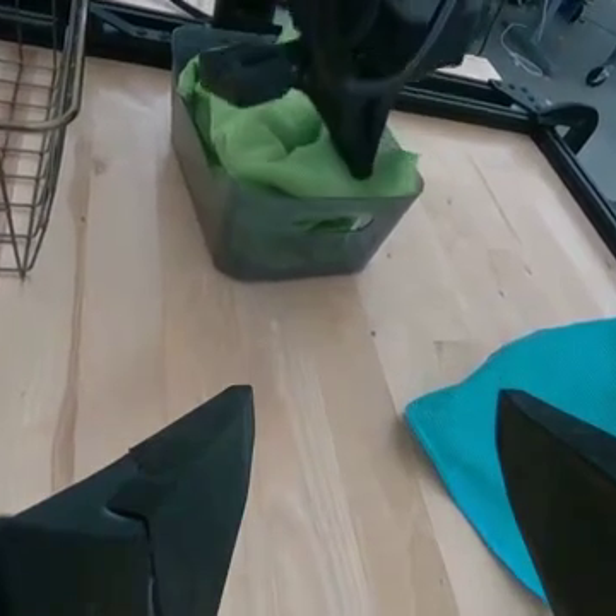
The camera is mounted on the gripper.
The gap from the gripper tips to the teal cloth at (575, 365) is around 10.5 inches.
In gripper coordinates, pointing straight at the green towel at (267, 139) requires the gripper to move up.
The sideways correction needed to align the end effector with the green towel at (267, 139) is 1.8 inches left.
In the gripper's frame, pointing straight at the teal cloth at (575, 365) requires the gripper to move down.
